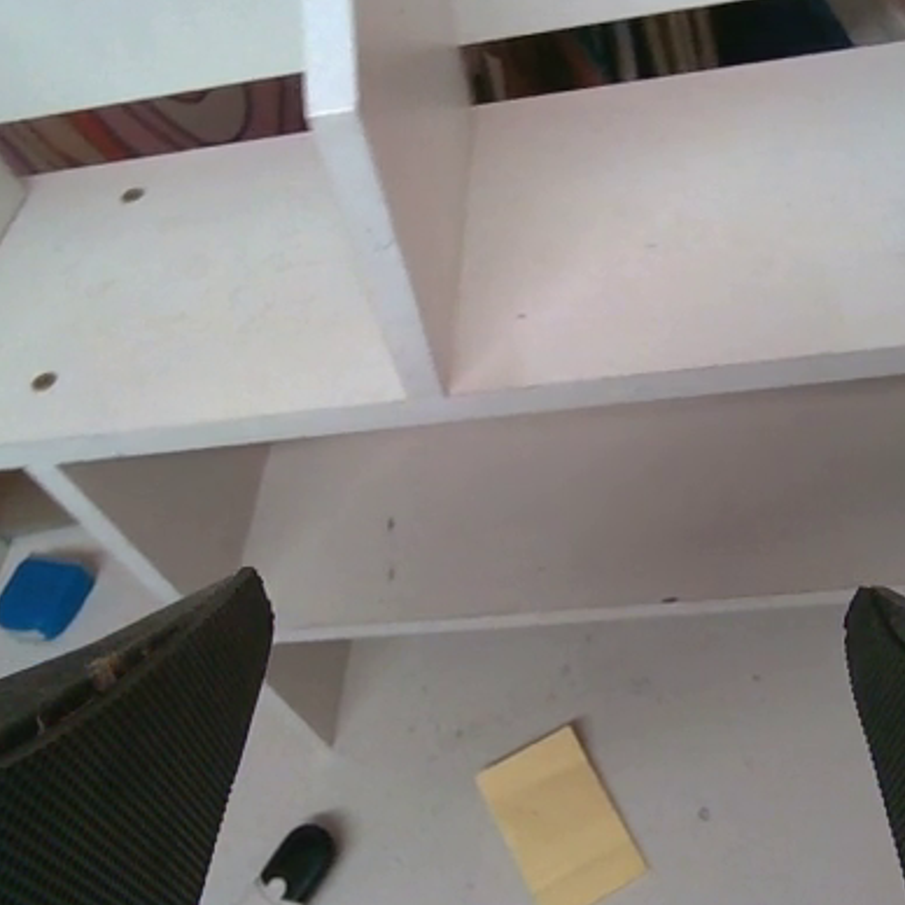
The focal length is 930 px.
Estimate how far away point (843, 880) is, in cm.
39.6
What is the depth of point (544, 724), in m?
0.46
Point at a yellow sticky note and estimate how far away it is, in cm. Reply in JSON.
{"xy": [560, 826], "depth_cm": 42.5}
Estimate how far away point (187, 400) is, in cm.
27.5
